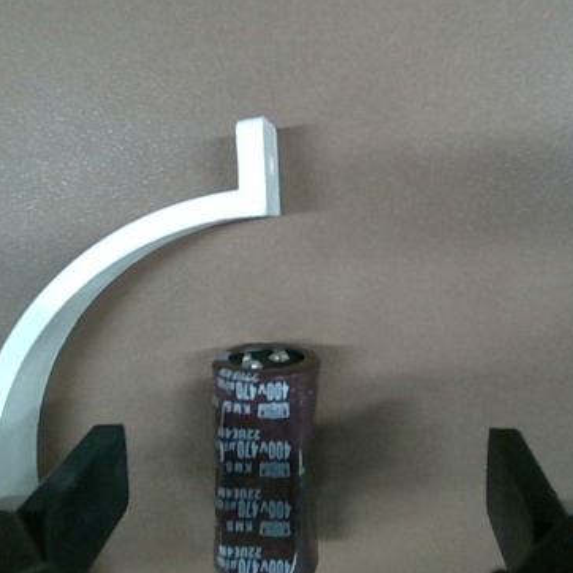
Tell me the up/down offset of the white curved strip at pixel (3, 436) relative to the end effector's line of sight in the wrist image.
Up by 6 millimetres
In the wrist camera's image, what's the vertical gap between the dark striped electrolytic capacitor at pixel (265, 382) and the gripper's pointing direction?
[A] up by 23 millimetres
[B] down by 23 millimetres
A
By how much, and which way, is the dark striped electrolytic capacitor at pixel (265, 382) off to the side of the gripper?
Left by 10 millimetres
